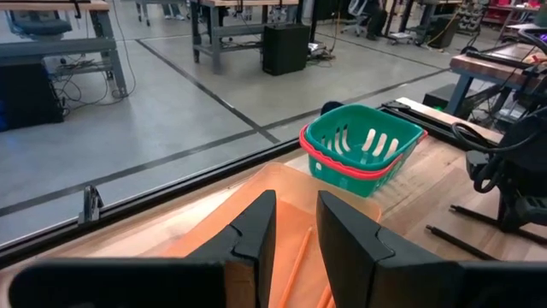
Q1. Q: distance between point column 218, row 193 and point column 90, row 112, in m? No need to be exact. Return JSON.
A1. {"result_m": 2.7}

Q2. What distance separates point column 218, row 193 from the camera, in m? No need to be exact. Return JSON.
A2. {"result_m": 0.5}

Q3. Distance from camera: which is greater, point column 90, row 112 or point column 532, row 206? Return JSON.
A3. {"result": "point column 90, row 112"}

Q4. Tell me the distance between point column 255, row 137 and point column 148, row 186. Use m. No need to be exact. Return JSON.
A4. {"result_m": 0.9}

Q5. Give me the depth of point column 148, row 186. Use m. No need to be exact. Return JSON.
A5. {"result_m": 1.8}

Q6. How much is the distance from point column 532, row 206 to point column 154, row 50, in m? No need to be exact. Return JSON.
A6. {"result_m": 4.8}

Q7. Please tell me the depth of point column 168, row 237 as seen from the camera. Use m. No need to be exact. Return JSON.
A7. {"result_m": 0.4}

